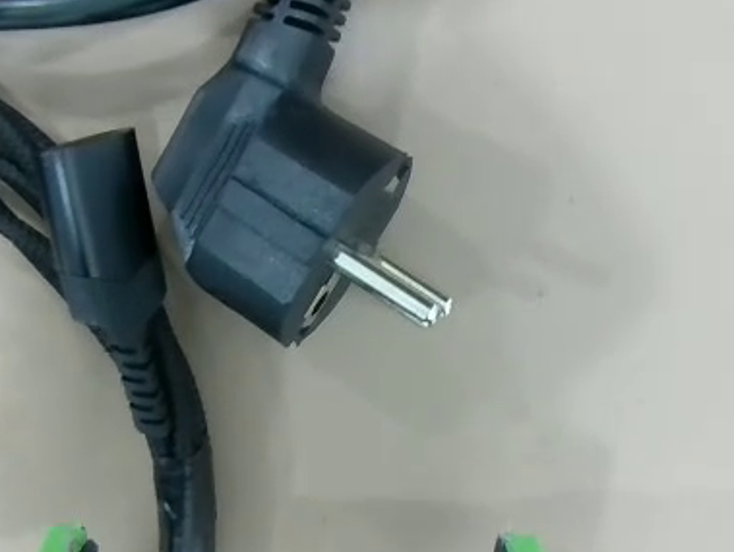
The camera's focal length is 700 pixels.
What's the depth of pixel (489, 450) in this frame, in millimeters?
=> 150 millimeters.
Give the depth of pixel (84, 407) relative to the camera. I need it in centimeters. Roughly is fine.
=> 14 centimeters, roughly.
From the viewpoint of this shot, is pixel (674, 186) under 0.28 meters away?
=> yes
